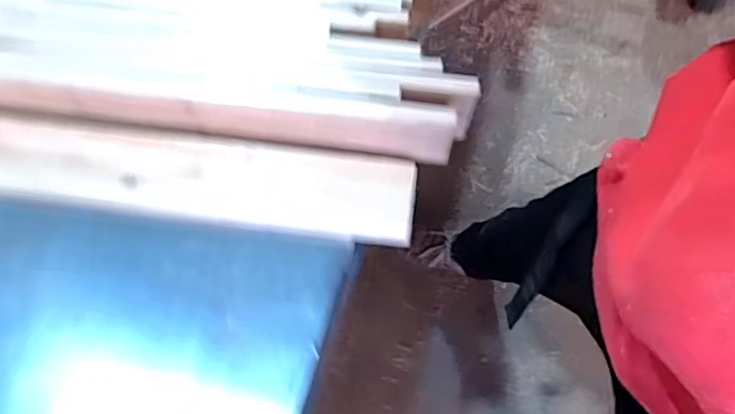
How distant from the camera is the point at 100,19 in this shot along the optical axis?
1.894ft

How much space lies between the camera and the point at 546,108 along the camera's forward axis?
1491 millimetres

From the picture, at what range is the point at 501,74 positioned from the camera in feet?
5.052

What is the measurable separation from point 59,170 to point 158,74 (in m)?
0.131

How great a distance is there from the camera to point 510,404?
118.8 cm

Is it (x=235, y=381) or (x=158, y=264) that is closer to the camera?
(x=235, y=381)

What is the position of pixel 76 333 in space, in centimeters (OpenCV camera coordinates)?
(-25.3, 11.0, 53.3)

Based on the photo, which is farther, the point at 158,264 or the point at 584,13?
the point at 584,13

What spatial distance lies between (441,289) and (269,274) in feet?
2.501

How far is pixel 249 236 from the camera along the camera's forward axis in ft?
1.878

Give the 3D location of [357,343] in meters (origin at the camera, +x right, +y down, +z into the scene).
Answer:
(-0.021, 0.274, 1.225)

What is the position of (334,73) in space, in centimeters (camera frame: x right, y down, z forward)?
(-3.0, -12.1, 55.3)

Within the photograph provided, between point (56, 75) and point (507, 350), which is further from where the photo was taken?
point (507, 350)

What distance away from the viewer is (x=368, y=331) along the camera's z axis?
1.238 m

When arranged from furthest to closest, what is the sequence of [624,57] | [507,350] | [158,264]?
1. [624,57]
2. [507,350]
3. [158,264]

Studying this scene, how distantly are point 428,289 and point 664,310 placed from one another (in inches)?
40.13

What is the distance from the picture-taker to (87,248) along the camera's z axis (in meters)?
0.569

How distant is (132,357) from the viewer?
0.523 m

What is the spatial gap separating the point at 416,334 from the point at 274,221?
75.1 cm

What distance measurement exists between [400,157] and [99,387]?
1.090 feet

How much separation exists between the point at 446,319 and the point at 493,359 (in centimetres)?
12.1

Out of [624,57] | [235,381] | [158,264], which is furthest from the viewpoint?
[624,57]

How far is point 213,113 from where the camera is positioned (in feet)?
1.841
